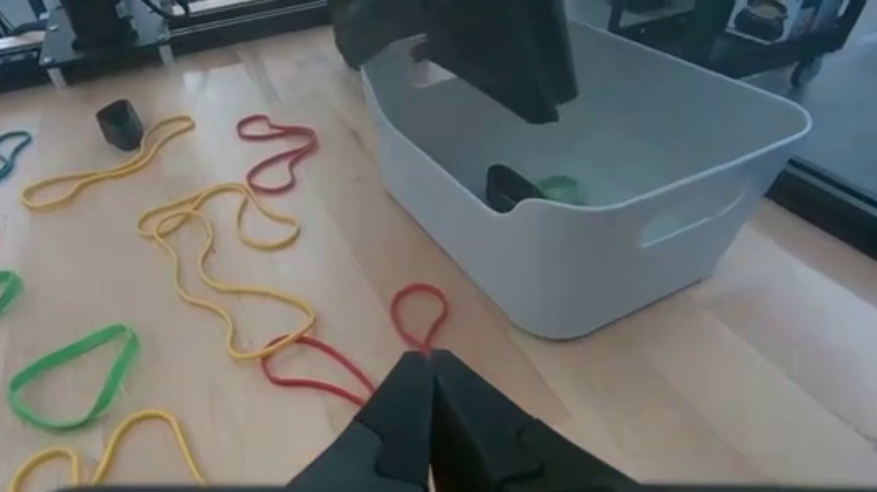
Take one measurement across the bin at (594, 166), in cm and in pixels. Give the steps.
Actual span ≈ 20.2 cm
Edge pixels: (366, 103), (730, 243)
Span in the image = sqrt((730 - 366)^2 + (243 - 103)^2) = 390 px
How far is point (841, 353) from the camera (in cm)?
23.6
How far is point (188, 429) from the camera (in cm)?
23.1
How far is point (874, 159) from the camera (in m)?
1.968
